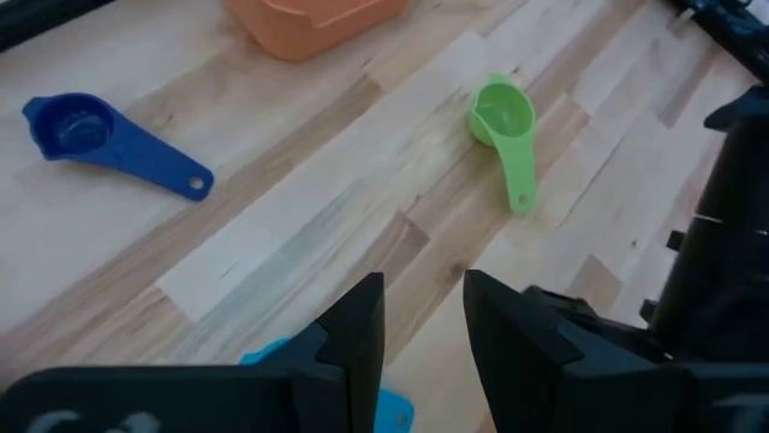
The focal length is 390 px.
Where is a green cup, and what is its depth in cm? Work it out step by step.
Pixel: (502, 114)
Edge pixels: (485, 85), (537, 185)
Apparent size = √((537 − 485)² + (185 − 85)²) = 113 px
Physical size ≈ 11.7 cm
Depth = focal length × physical size / apparent size = 390 × 11.7 / 113 = 40.4 cm
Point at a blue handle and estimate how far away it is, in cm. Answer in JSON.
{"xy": [84, 132], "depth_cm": 30.0}
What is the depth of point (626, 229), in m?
0.434
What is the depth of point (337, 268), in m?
0.329
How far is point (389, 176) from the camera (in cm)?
37.3
